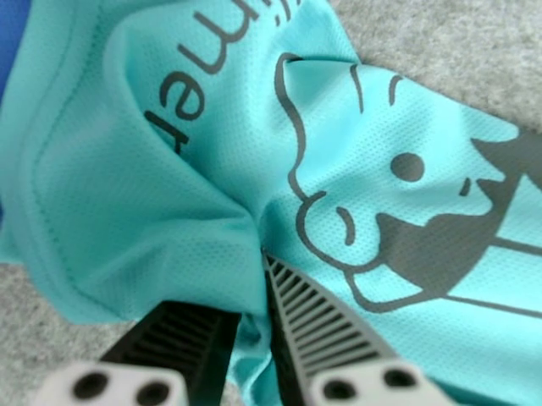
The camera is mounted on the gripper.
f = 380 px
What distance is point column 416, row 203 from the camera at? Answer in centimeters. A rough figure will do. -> Roughly 13 centimeters.
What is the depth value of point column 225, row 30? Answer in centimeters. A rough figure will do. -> 11 centimeters from the camera.
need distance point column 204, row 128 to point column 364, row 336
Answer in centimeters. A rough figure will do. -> roughly 7 centimeters
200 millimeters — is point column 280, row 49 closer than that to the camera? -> Yes.
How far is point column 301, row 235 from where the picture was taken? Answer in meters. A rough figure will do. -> 0.12 meters, roughly.
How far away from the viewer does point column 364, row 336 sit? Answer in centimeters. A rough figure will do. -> Depth: 8 centimeters.
